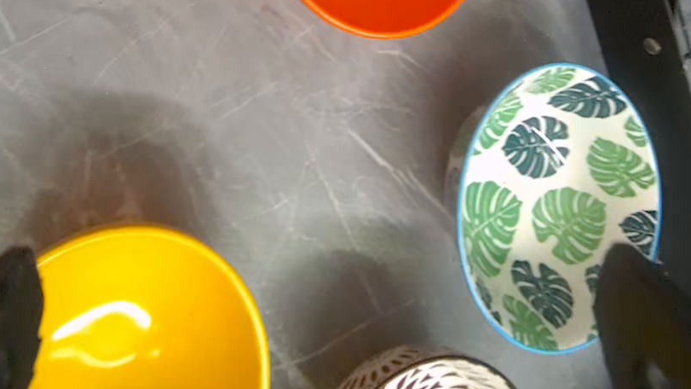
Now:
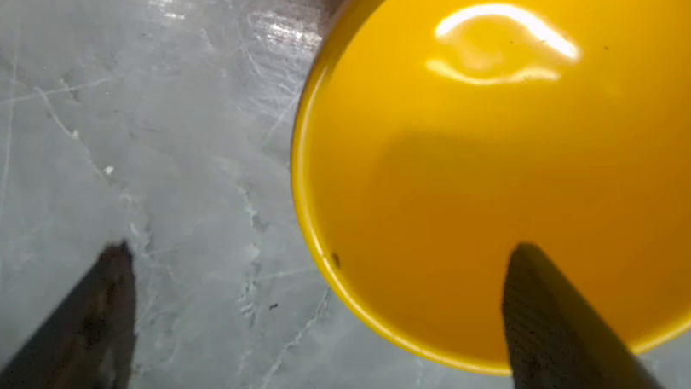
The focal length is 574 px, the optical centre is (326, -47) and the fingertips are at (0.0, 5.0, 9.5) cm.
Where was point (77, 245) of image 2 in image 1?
out of view
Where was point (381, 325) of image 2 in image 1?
out of view
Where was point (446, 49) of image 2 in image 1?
[84, 344]
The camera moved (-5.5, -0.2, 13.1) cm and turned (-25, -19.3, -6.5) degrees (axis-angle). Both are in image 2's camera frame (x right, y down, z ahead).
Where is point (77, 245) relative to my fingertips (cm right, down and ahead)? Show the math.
Match in image 1: out of view, so can't triangulate
Depth by eye ~ 19.8 cm
Right of the camera ~ -8.6 cm
Down from the camera ~ 9.4 cm
Offset = (right, down, depth) - fingertips = (-8.6, 9.4, 19.8) - (0.0, 5.0, 9.5) = (-8.6, 4.4, 10.3) cm
Is that point where the fingertips would close? no
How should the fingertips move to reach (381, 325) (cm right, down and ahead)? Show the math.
Match in image 1: out of view, so can't triangulate
Depth by eye ~ 13.1 cm
Right of the camera ~ 1.3 cm
Down from the camera ~ 8.0 cm
Offset = (right, down, depth) - fingertips = (1.3, 8.0, 13.1) - (0.0, 5.0, 9.5) = (1.3, 3.0, 3.6) cm
Is that point where the fingertips would close? no
